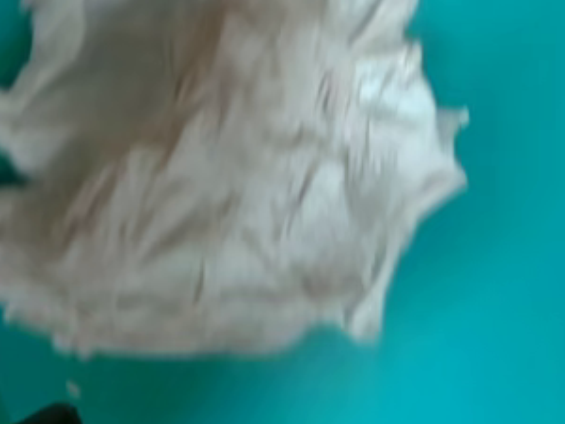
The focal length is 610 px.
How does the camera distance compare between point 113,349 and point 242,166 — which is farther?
point 113,349

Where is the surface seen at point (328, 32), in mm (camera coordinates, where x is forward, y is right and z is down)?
(138, 11, -40)

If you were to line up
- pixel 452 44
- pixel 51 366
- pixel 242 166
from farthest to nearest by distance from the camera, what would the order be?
pixel 51 366 → pixel 452 44 → pixel 242 166

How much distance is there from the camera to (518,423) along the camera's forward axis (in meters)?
0.217

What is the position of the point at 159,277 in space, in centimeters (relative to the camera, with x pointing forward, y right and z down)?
(15.7, -3.1, 1.7)

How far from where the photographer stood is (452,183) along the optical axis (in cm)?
14.4

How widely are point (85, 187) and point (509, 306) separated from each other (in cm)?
13.6

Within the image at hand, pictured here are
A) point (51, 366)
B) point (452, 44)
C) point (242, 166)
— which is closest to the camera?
point (242, 166)

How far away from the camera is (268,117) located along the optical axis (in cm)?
13.3

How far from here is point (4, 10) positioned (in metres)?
0.161

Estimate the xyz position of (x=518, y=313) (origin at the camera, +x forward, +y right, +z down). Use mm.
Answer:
(199, 80, 34)

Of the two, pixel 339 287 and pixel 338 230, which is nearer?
pixel 338 230

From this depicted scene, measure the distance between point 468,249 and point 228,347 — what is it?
80mm

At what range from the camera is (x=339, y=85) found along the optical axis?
136mm

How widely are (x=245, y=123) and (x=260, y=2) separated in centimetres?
2.8

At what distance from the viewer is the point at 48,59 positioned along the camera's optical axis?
153 millimetres

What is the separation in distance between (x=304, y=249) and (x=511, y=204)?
0.072m

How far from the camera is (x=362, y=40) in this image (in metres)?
0.138

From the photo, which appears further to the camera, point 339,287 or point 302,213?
point 339,287

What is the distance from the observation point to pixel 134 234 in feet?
0.466

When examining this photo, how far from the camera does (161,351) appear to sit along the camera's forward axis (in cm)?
18.4

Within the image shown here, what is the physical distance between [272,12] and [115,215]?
5.7 centimetres

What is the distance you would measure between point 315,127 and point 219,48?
0.028 meters
